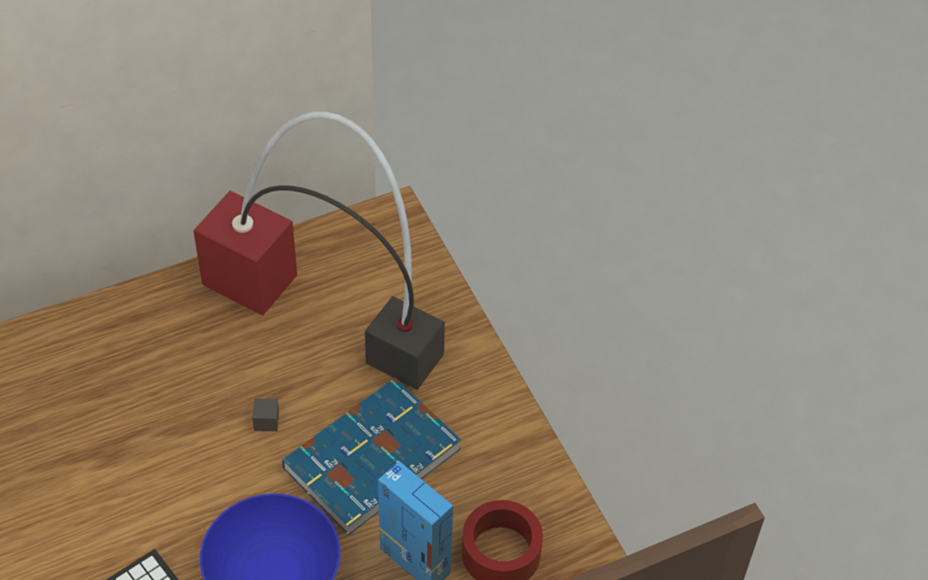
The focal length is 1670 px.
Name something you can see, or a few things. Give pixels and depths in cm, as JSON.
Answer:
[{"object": "box", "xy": [415, 524], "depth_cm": 204.4}, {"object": "book", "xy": [369, 452], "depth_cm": 224.4}]

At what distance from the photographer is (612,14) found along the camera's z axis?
12.212 ft

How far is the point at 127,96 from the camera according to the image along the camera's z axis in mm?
2401

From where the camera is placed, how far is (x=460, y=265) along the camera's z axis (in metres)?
3.278

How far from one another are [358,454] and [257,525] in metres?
0.168

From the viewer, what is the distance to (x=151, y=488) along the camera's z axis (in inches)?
87.75

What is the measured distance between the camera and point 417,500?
6.644ft

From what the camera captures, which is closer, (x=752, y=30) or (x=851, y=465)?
(x=851, y=465)

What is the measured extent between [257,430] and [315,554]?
217 millimetres

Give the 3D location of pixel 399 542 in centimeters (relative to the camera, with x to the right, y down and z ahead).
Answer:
(-8.3, 32.1, 211.9)

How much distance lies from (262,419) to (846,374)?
1.328 meters

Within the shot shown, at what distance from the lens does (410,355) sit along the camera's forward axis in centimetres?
227.6

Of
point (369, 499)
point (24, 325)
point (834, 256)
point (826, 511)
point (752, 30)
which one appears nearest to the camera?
point (369, 499)

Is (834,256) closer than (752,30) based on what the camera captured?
Yes

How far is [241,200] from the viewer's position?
7.775ft

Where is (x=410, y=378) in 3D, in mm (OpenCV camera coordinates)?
(-74, 123, 2320)

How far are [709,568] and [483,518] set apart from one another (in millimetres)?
441

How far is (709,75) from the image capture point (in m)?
3.615
